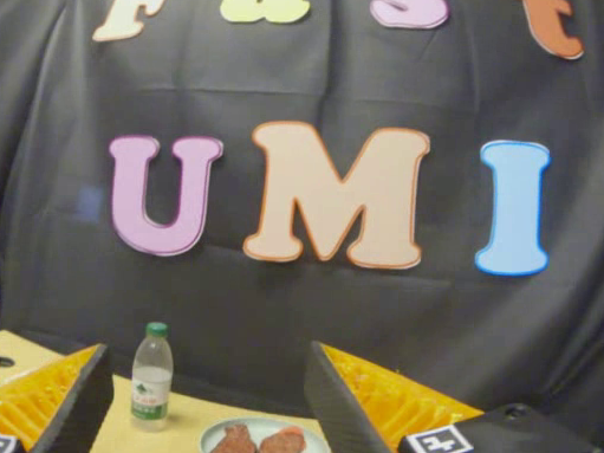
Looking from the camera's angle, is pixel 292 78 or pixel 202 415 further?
pixel 292 78

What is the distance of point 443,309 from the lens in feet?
2.38

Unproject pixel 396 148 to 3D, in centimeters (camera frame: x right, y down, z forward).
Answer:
(19.3, -17.3, 74.6)

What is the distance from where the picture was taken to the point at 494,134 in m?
0.74

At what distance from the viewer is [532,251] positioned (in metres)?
0.72

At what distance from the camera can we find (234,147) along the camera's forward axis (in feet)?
2.59

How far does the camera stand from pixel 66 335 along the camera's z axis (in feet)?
2.69

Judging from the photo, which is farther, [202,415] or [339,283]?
[339,283]

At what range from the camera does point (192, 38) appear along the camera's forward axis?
2.701ft

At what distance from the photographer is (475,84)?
2.447 ft

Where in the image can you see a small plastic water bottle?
(151, 377)

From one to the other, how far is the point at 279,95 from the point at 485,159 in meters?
0.46

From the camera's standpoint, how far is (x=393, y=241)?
73.9 centimetres

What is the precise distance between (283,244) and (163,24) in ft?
2.38

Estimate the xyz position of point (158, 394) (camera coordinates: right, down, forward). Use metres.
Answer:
(-0.202, 0.300, 0.513)

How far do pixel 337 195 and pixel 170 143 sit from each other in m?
0.39

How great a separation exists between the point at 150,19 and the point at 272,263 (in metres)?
0.80
